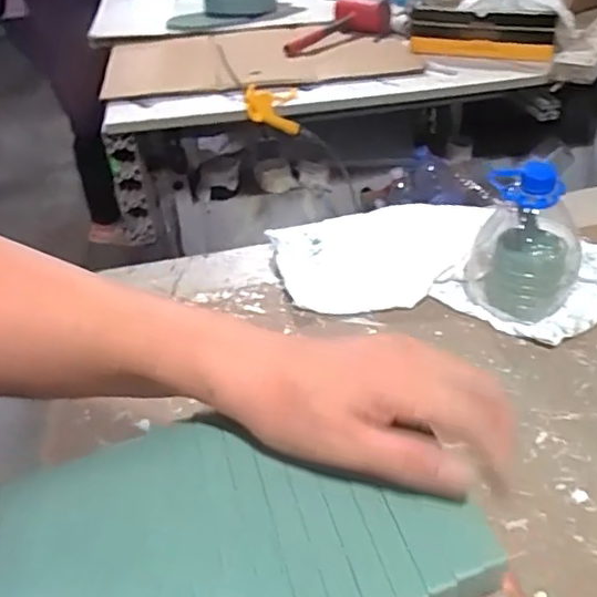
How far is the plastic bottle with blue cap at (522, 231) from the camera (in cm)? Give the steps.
Endpoints: (528, 158), (528, 324)
Actual size ≈ 15.3 cm
Size in pixels = 324 - 158 = 166 px
Focal length ≈ 640 px
Depth = focal length · actual size / size in pixels = 640 · 15.3 / 166 = 59.0 cm
